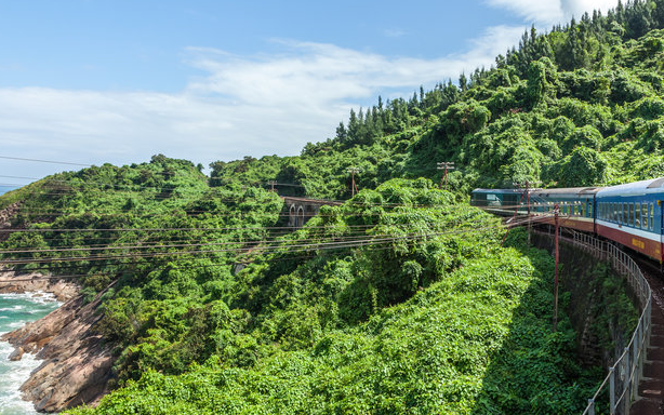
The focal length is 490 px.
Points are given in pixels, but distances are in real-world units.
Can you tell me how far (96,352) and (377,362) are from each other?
25.1 m

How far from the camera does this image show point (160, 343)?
26.0 meters

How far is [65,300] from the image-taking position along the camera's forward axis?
56509 mm

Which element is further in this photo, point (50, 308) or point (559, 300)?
point (50, 308)

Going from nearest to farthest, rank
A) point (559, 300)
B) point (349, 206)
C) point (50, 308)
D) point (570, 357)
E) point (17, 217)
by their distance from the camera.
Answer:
1. point (570, 357)
2. point (559, 300)
3. point (349, 206)
4. point (50, 308)
5. point (17, 217)

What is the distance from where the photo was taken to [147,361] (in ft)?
81.3

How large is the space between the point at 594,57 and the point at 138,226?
65.4m

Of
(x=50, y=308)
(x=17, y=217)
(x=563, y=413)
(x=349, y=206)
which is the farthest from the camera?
(x=17, y=217)

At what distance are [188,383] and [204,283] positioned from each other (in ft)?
87.8

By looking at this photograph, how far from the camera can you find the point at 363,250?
26.0 m

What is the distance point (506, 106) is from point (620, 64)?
21.0m

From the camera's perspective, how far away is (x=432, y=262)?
24.8 metres

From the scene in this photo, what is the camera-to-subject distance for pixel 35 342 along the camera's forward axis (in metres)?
42.0

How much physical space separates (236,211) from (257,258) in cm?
1899

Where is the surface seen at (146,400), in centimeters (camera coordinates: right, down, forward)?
(-582, 607, 1557)

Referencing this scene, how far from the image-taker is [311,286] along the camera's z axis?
2829cm

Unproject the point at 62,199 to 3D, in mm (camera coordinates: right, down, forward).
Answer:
(-37565, -1124, 69624)

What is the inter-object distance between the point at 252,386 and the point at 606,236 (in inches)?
557

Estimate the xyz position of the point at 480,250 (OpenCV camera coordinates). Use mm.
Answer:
(8328, 2390, 27126)

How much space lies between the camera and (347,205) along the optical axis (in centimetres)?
3066

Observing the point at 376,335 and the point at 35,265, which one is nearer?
the point at 376,335

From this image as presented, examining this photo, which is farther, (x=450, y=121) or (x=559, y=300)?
(x=450, y=121)

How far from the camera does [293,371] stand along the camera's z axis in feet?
60.5
